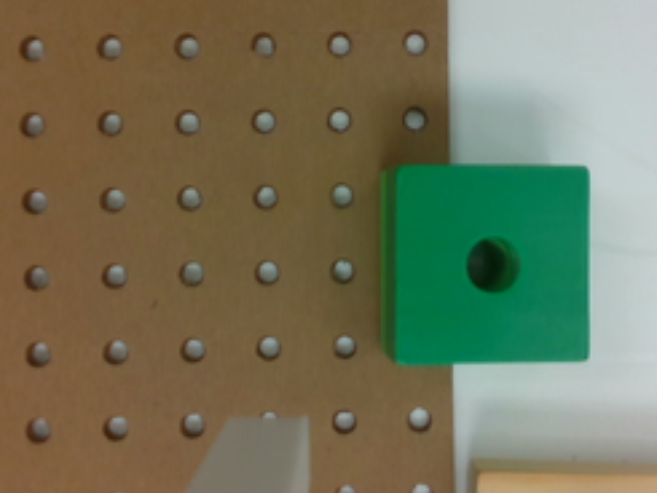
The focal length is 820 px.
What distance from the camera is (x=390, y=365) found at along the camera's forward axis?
0.907ft

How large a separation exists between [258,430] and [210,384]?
0.14 meters

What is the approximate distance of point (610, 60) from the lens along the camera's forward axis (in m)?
0.28

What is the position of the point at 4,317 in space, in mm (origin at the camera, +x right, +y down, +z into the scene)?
(-108, 24, 278)

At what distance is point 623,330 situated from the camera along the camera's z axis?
0.911ft

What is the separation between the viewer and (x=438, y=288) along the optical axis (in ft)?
0.80

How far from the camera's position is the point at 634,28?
274 millimetres

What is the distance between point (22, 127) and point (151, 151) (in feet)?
0.14

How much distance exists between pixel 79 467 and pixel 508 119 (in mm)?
185

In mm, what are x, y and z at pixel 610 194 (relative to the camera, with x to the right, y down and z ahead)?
(95, -18, 276)

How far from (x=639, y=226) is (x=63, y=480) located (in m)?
0.21

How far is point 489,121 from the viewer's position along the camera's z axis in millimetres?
276

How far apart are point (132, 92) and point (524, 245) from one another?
13.7 cm

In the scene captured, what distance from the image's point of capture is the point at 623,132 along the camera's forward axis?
27.6 cm

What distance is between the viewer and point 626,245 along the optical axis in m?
0.28

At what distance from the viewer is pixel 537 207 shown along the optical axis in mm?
246

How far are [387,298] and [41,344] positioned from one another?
0.12 meters

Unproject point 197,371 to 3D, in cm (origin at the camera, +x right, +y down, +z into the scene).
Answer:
(-4.4, 4.2, 27.7)
